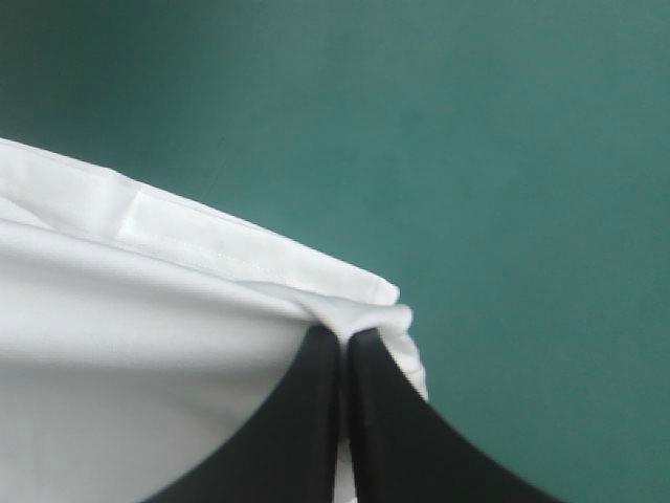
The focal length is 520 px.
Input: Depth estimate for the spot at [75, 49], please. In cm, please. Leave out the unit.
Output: 23.6
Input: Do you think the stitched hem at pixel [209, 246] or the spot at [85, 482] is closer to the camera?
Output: spot at [85, 482]
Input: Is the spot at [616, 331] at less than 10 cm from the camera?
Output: no
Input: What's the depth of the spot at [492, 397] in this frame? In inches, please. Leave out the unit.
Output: 9.2
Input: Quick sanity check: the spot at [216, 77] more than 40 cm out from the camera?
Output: no
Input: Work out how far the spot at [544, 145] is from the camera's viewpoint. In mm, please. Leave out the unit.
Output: 261
